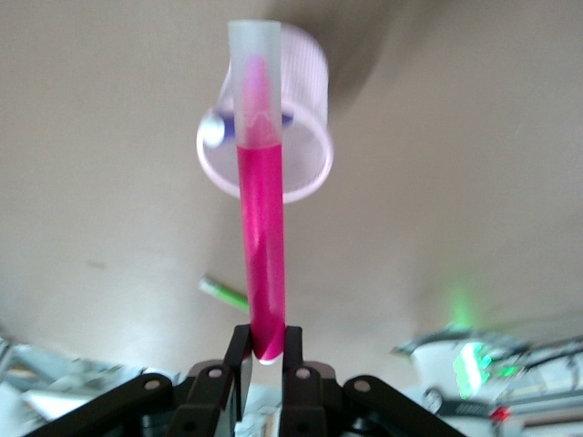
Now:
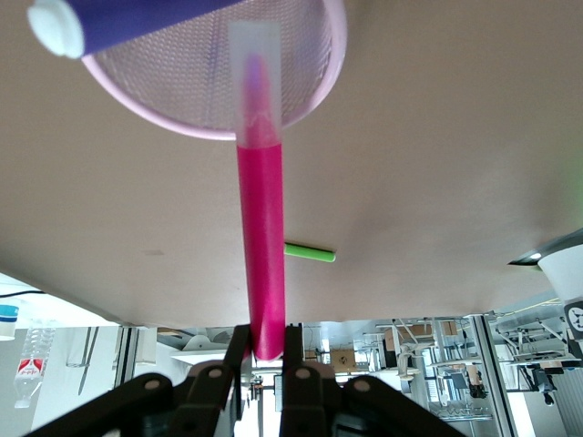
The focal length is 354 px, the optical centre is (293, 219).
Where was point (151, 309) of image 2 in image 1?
[49, 327]
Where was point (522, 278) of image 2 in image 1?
[399, 366]
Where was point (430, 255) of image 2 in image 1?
[334, 326]
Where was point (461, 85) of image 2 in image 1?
[381, 202]
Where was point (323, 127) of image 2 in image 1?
[287, 202]
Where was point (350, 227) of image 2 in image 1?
hidden
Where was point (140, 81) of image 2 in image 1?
[214, 150]
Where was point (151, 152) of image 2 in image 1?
[152, 181]
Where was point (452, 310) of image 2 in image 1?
hidden
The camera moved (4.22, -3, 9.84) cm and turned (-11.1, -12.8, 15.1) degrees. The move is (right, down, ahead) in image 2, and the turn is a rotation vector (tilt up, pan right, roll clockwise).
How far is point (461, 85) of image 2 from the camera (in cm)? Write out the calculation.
Same point in image 1: (381, 202)
Lens distortion: small
Without the rotation = (381, 202) rotated by (11.1, 12.8, -15.1) degrees = (457, 91)
Shift in y = 91 - 85 = 6 px, too small to triangulate
Depth by eye ≈ 26.0 cm
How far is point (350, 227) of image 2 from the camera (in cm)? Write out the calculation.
Same point in image 1: hidden, so can't triangulate
Depth by eye ≈ 48.7 cm
